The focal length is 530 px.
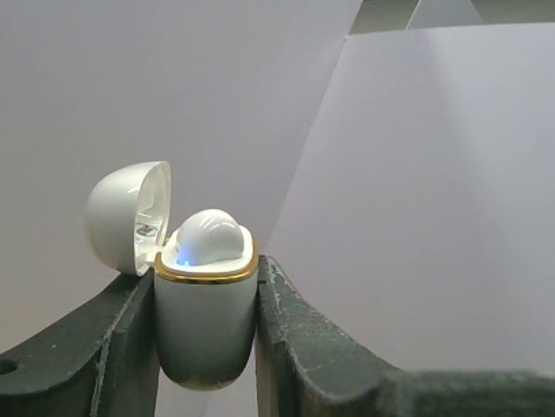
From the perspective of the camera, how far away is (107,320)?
0.095 metres

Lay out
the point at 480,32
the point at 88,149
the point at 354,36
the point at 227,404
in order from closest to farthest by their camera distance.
the point at 88,149
the point at 480,32
the point at 227,404
the point at 354,36

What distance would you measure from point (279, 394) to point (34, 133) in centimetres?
73.1

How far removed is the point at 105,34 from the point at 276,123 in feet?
1.321

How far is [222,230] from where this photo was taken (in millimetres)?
114

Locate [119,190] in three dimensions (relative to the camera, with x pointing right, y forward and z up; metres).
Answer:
(-0.033, 0.110, 0.004)

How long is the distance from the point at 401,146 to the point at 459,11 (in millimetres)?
559

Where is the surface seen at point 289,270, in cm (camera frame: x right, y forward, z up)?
(2.1, 107.8, -12.2)

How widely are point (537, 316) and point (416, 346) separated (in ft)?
0.617

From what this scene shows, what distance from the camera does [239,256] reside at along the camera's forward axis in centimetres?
11.4

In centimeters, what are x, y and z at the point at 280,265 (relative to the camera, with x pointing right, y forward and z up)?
(0.5, 109.1, -11.5)

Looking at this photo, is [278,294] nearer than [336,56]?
Yes

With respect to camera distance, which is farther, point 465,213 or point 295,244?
point 295,244

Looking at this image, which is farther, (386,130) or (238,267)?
(386,130)

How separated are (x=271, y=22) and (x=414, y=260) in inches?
19.53

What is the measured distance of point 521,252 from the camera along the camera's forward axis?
833 millimetres

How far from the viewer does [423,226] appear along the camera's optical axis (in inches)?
36.93

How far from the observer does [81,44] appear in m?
0.717

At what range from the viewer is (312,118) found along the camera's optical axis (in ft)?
3.686

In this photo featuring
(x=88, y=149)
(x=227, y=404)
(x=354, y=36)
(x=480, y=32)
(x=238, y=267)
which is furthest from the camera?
(x=354, y=36)

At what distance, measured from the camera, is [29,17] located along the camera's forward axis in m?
0.656

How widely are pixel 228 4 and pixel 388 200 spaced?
0.448 m

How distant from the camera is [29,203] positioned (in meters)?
0.723
